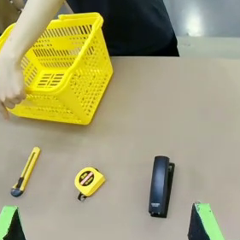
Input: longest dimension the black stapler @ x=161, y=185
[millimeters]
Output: close to 120 millimeters
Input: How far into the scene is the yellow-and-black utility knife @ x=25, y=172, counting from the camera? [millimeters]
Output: I'd estimate 781 millimeters.
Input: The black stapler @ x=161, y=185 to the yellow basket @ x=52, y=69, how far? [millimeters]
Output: Straight line: 574 millimeters.
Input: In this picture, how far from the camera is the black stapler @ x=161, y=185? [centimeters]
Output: Approximately 57.5 centimeters.
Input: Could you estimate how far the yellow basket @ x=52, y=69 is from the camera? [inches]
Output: The camera is 39.1 inches from the yellow basket @ x=52, y=69.
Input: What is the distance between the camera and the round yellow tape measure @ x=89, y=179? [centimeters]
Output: That's 67.7 centimeters.
